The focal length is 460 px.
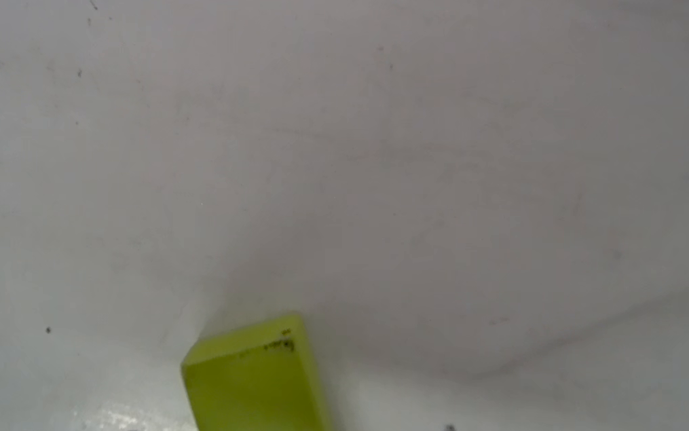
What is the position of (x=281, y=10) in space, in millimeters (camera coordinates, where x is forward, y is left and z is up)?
(109, 16, 47)

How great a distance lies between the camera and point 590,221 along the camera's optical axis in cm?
11.8

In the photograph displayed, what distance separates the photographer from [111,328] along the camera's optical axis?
11.6 cm

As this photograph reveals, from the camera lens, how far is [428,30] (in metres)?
0.11

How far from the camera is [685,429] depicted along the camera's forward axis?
0.13 metres

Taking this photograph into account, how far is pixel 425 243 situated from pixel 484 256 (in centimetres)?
1.4

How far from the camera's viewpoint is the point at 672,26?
4.50 inches

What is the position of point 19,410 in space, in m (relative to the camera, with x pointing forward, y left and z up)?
(0.118, 0.091, -0.051)

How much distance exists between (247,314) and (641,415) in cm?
10.1

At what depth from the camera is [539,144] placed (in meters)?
0.12

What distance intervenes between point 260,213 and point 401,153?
3.7cm

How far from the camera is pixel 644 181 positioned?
0.12 metres

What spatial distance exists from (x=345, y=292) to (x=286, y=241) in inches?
0.75

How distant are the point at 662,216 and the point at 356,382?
3.25 inches

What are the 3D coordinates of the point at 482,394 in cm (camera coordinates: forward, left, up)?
(12.1, -3.4, -4.2)

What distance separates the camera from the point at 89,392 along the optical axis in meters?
0.12

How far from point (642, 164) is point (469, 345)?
2.26 inches

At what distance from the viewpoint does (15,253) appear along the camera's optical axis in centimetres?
11.2
